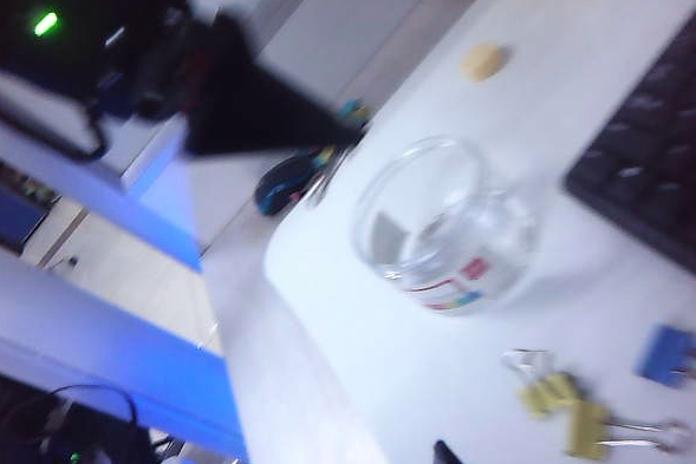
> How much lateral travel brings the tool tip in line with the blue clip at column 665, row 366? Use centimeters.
Right 16.1 cm.
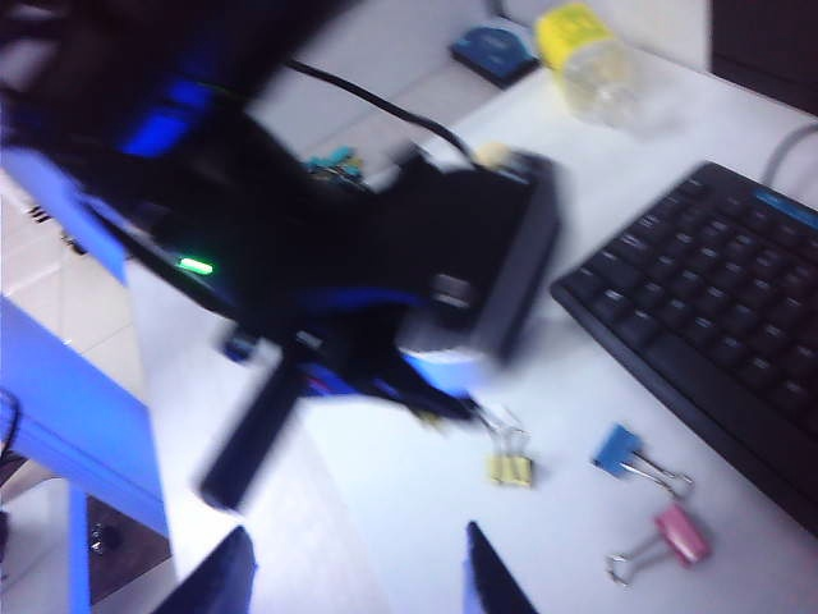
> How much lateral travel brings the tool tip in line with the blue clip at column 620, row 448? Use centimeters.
Right 12.0 cm.
